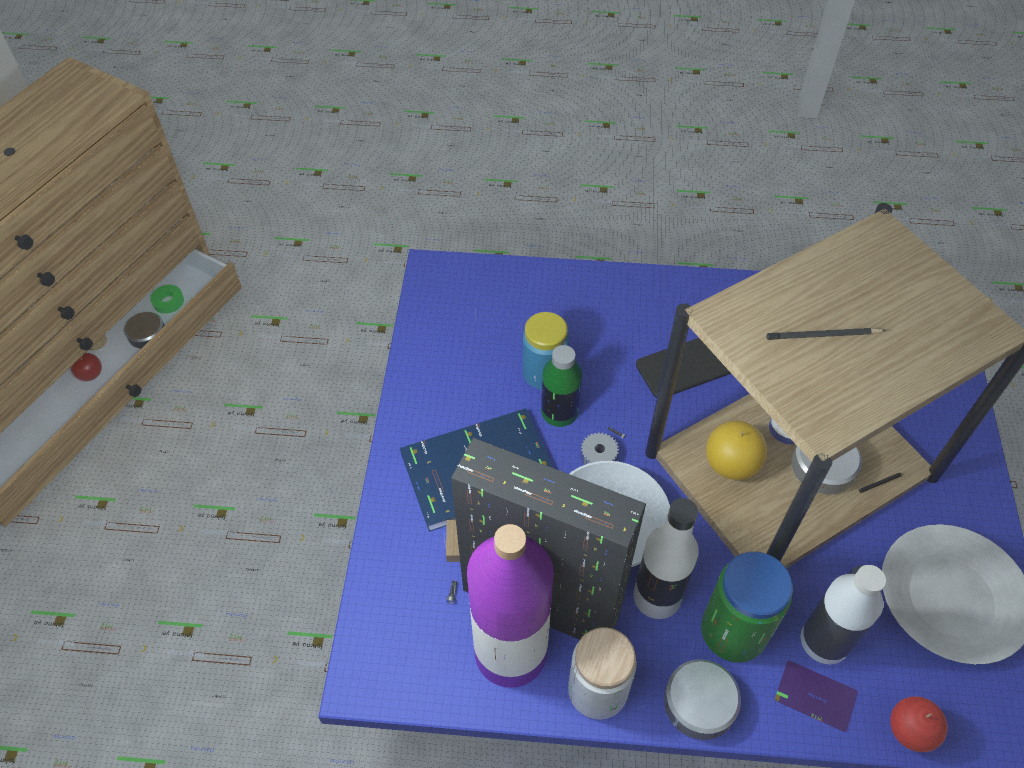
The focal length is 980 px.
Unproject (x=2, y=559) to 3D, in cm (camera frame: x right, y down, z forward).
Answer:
(-99.9, 34.4, 191.2)

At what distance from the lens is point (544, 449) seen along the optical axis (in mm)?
1323

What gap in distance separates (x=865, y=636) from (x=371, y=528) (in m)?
0.633

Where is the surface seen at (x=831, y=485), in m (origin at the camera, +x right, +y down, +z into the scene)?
(0.413, 0.131, 1.260)

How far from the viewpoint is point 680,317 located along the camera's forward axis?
1.083 metres

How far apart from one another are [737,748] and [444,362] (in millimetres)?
653

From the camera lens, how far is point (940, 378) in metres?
1.031

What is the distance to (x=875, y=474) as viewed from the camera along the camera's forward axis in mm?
1302

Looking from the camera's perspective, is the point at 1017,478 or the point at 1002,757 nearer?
the point at 1002,757

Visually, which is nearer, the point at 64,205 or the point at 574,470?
the point at 574,470

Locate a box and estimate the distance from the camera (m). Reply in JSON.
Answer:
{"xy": [559, 523], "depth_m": 0.966}

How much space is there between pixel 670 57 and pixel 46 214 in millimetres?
1763

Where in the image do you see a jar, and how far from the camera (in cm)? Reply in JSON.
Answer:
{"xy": [601, 673], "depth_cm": 104.4}

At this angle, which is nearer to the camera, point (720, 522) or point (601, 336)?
point (720, 522)

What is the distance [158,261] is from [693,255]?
4.056 feet

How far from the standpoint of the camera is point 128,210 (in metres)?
1.988

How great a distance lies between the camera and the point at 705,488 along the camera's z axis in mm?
1290

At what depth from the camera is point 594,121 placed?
8.671 ft

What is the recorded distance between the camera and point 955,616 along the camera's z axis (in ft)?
3.944
